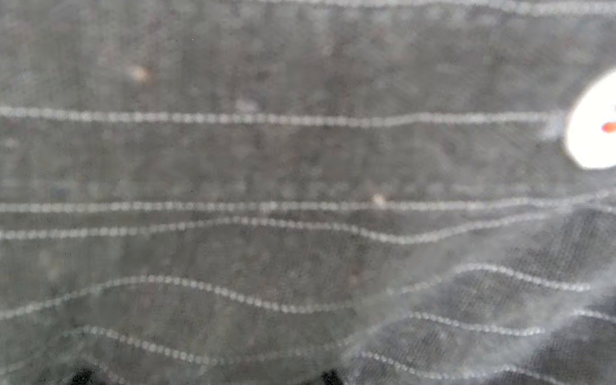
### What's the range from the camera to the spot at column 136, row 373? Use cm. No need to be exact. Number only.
9

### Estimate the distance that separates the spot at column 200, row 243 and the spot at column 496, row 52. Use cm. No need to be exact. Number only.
5

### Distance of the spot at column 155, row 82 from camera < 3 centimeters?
Nope.

